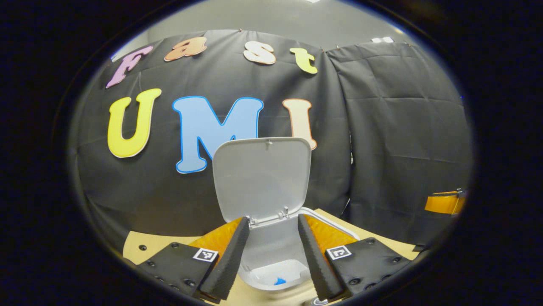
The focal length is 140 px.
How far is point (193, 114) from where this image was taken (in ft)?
1.300

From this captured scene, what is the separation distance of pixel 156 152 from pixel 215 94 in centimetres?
31.8

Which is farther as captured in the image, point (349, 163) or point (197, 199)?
point (349, 163)

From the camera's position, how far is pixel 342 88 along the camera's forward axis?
553mm

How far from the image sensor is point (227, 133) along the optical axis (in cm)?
44.9

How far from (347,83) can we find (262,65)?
439 mm

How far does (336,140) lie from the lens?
0.593 meters

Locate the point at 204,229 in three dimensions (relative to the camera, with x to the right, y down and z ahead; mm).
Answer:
(-273, 338, 442)

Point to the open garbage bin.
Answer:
(271,259)

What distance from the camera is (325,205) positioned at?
62.1 centimetres

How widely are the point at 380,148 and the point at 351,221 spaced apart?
0.454 meters

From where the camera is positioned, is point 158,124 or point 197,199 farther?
point 197,199

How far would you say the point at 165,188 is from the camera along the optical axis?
1.218 feet

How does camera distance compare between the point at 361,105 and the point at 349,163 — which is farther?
the point at 349,163

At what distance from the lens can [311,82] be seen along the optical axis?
1.710 ft

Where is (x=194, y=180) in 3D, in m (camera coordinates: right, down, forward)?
(-0.271, 0.095, 0.426)

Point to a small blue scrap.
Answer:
[280, 281]

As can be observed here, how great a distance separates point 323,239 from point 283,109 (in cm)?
52.4

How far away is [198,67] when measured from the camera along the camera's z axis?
0.370m
